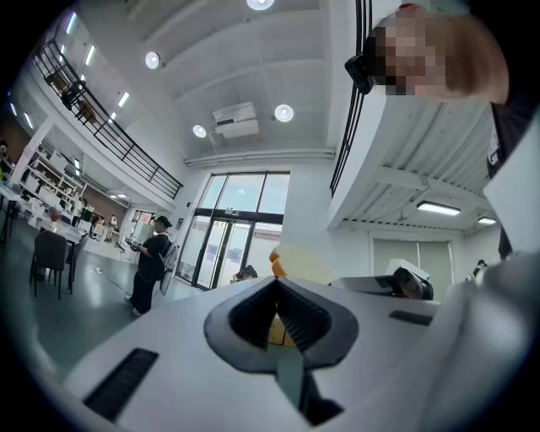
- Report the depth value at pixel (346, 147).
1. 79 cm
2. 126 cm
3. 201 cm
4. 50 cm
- 3.
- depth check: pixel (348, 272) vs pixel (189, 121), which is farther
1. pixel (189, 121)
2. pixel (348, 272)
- 1.
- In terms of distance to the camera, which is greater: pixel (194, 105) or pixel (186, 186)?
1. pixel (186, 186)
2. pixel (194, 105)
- 1.
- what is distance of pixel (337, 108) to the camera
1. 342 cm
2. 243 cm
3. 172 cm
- 2.
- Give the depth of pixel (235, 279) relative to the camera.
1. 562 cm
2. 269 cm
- 2.
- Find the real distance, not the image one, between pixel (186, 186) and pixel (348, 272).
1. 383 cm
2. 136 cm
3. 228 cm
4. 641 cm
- 4.
